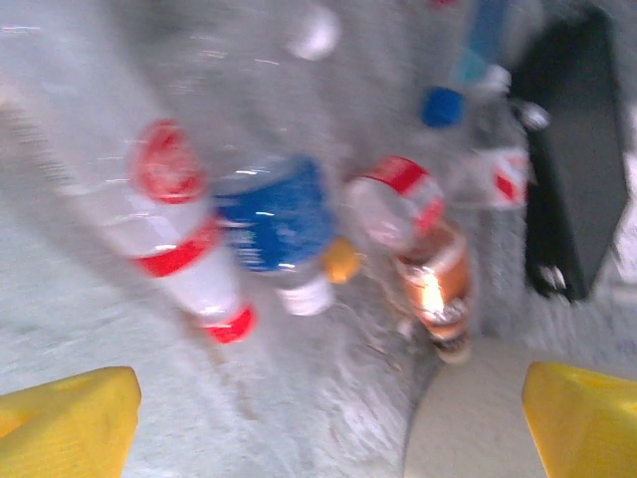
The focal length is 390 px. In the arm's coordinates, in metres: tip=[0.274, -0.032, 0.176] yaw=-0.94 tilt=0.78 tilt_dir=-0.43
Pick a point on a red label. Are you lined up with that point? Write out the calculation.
Red label: at (169, 173)
Spot straight below the gripper: (140, 283)
Error right in the picture ≈ 0.000 m
Error up in the picture ≈ 0.057 m
Picture right, in the arm's axes = (cos(yaw), sin(yaw)) = (cos(-0.94), sin(-0.94)) = (0.590, -0.808)
Picture up, in the arm's axes = (-sin(yaw), cos(yaw)) = (0.808, 0.590)
Move = error right · picture right + error up · picture up = 0.000 · (0.590, -0.808) + 0.057 · (0.808, 0.590) = (0.046, 0.034) m
Goal = tip + move = (0.274, -0.032) + (0.046, 0.034) = (0.320, 0.002) m
Distance to move = √(0.046² + 0.034²) = 0.057 m
Lined up (within 0.02 m)? 0.057 ≥ 0.02, so no
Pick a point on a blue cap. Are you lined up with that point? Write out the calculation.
Blue cap: at (443, 105)
Spot straight below the gripper: (140, 283)
Error right in the picture ≈ 0.218 m
Error up in the picture ≈ 0.119 m
Picture right, in the arm's axes = (cos(yaw), sin(yaw)) = (cos(-0.94), sin(-0.94)) = (0.590, -0.808)
Picture up, in the arm's axes = (-sin(yaw), cos(yaw)) = (0.808, 0.590)
Move = error right · picture right + error up · picture up = 0.218 · (0.590, -0.808) + 0.119 · (0.808, 0.590) = (0.225, -0.106) m
Goal = tip + move = (0.274, -0.032) + (0.225, -0.106) = (0.499, -0.138) m
Distance to move = √(0.225² + (-0.106)²) = 0.249 m
Lined up (within 0.02 m)? 0.249 ≥ 0.02, so no
